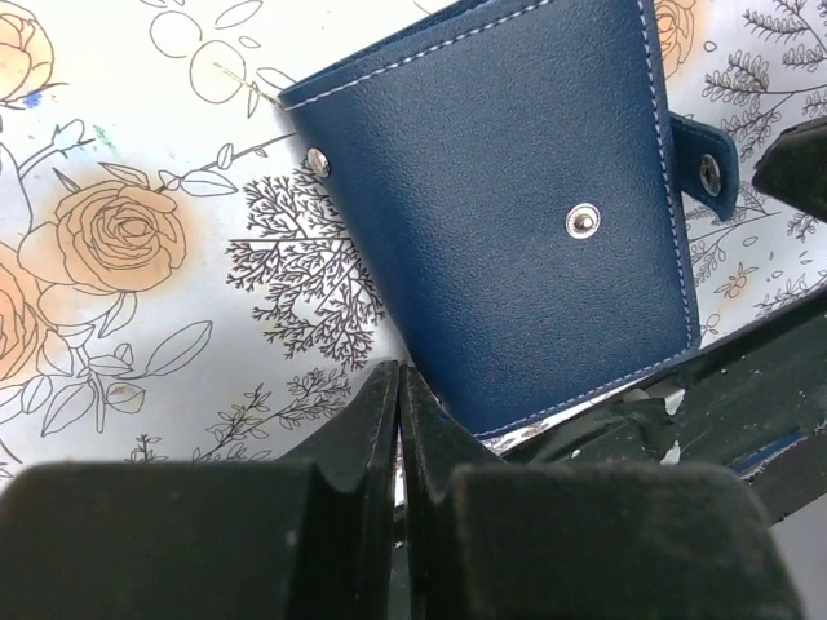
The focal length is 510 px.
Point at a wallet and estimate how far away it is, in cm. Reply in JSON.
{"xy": [504, 160], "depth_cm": 11.3}
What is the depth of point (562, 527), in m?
0.03
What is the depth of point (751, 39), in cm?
14.7
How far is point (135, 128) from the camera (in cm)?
10.7
